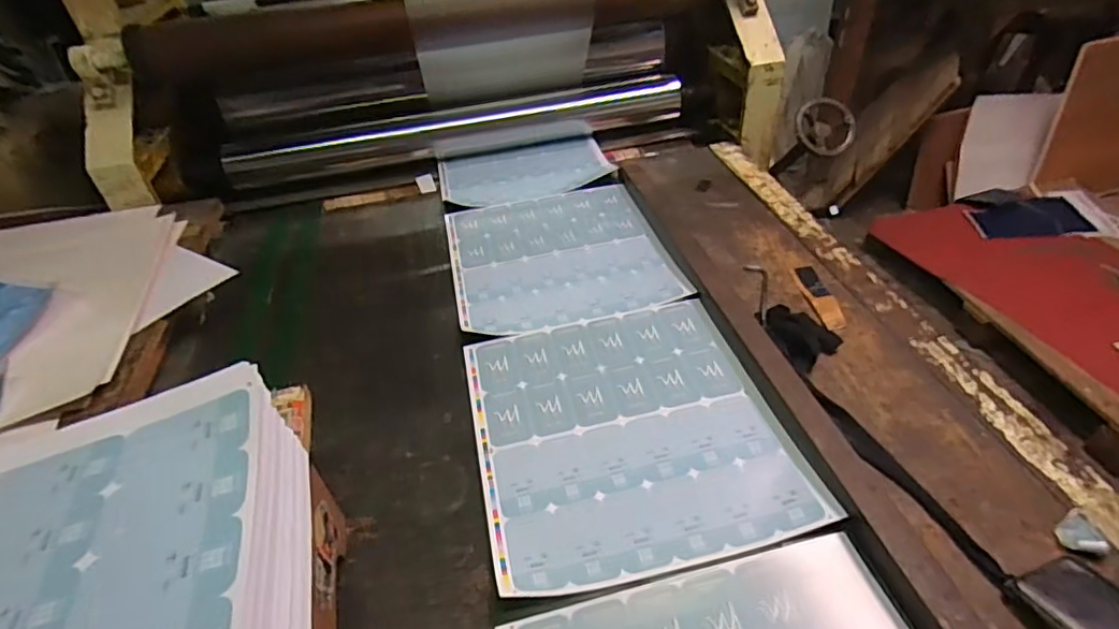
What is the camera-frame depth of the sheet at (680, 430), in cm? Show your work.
Edge pixels: (496, 587), (847, 515)
Real span across the line of sight ~ 44.3 cm
Span in the image = sqrt((847 - 496)**2 + (587 - 515)**2) = 358 px
Focal length ~ 610 px
Distance from the camera = focal length * real span / span in the image = 610 * 44.3 / 358 = 75.5 cm
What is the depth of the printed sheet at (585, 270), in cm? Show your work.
Edge pixels: (460, 328), (694, 287)
Real span across the line of sight ~ 41.2 cm
Span in the image = sqrt((694 - 460)**2 + (328 - 287)**2) = 238 px
Distance from the camera = focal length * real span / span in the image = 610 * 41.2 / 238 = 105.6 cm
